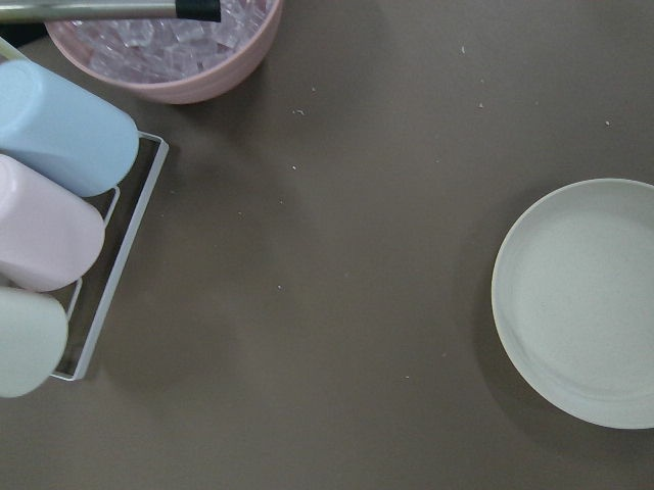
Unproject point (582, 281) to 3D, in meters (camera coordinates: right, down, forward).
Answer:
(0.217, 0.028, 0.403)

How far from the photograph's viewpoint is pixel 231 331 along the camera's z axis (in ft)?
1.354

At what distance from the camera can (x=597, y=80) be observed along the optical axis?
43.8 centimetres

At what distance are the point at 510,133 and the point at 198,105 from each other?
291 mm

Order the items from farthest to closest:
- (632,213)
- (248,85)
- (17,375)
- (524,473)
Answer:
(248,85) → (632,213) → (524,473) → (17,375)

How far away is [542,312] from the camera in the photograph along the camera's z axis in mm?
399

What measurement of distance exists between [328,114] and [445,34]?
0.137m

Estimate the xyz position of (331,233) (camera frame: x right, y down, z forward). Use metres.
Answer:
(0.004, -0.013, 0.424)

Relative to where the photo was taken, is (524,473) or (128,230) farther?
(128,230)

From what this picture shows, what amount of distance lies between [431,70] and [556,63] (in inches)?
4.56

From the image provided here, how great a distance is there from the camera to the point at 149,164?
441 millimetres

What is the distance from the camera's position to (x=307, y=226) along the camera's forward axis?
1.398ft

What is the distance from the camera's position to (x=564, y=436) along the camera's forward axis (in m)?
0.384

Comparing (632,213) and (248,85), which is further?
(248,85)

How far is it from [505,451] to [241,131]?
36.0 centimetres

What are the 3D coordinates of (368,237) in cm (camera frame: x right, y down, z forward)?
(3.6, -0.9, 42.2)

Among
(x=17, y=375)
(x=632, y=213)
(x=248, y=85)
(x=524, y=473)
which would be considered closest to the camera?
(x=17, y=375)

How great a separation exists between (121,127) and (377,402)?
29.2 cm

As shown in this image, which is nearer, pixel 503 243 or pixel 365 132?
pixel 503 243

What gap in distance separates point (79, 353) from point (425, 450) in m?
0.306

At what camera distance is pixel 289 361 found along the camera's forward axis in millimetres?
406

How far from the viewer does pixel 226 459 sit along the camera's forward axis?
1.292 ft

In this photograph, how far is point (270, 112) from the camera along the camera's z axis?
44.7cm
